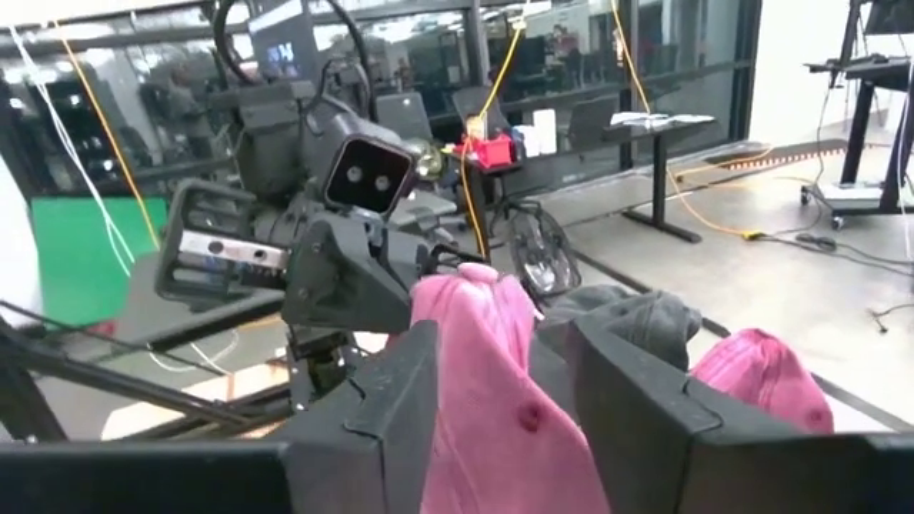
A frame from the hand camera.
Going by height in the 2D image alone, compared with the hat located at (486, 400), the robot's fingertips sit higher.
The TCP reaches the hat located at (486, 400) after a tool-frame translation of 0 cm to the left, 4 cm down and 2 cm forward.
